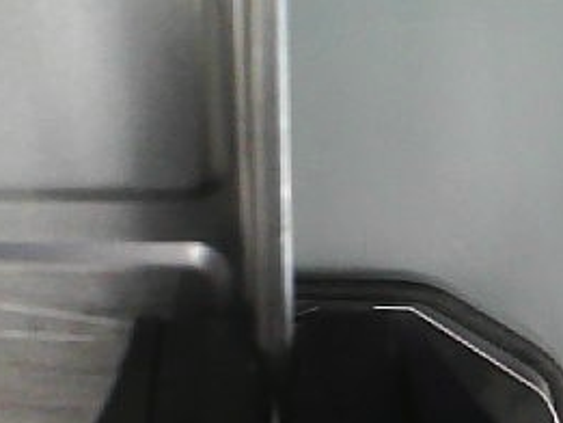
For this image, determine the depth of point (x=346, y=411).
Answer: About 9.9 cm from the camera.
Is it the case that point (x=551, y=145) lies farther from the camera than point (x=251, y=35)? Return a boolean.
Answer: true
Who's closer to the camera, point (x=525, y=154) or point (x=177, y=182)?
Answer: Point (x=177, y=182).
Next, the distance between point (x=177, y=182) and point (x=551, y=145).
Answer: Estimated: 84.7 cm.
